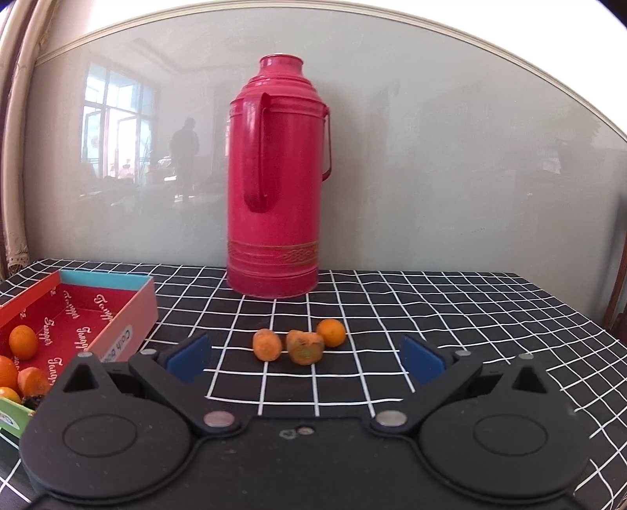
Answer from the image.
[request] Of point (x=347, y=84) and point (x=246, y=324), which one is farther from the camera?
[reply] point (x=347, y=84)
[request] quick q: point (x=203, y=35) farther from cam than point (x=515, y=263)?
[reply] no
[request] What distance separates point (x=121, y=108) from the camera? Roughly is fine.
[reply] 0.45 meters
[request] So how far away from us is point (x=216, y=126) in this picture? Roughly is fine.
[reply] 0.48 meters
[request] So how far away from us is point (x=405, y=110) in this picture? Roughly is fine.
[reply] 0.48 meters
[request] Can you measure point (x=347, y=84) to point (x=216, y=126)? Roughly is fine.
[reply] 0.26 meters
